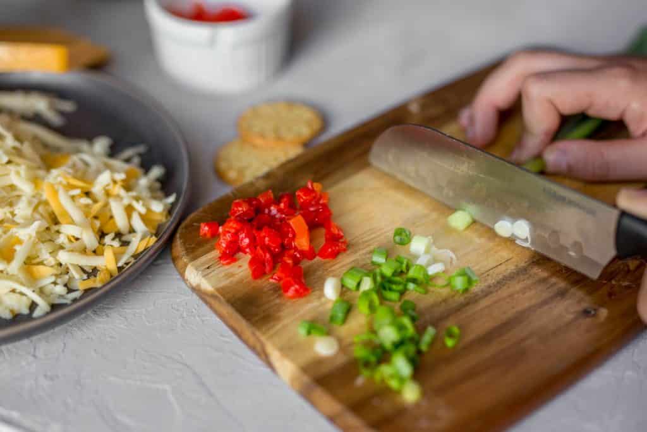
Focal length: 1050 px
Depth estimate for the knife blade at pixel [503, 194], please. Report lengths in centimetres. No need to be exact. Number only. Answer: 49
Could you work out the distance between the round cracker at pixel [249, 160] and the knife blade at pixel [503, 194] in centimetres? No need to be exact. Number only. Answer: 15
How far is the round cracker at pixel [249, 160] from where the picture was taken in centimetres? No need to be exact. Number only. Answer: 56
